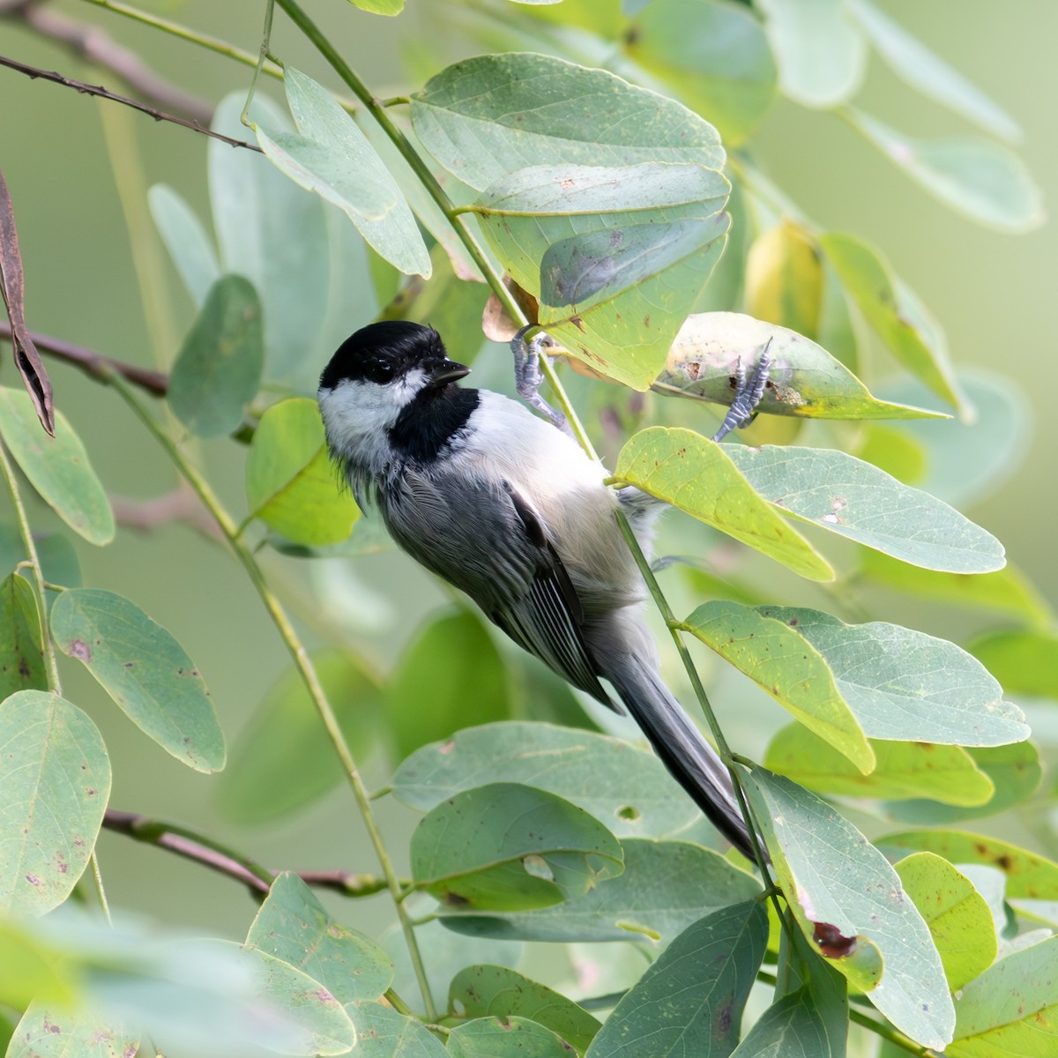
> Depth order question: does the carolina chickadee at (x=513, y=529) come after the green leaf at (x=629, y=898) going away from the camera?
yes
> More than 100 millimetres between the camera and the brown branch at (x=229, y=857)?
yes
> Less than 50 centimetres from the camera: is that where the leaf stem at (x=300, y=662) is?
yes
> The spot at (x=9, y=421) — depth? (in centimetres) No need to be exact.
30 centimetres
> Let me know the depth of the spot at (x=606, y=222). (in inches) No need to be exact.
10 inches
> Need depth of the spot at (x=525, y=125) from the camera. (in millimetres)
281 millimetres
